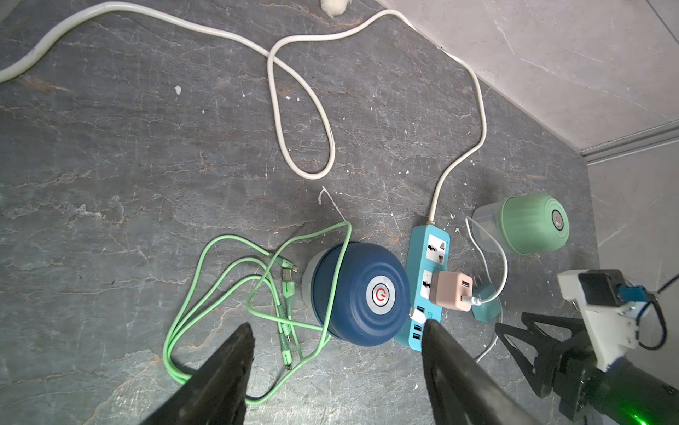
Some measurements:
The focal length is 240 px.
Would a 0.4 m advance of the TCP along its approach vector fall short of the power strip at (428, 280)? True or false? False.
What is the lateral distance, with direction, from the gripper tips to the power strip at (428, 280)? (in m) My estimate is 0.125 m right.
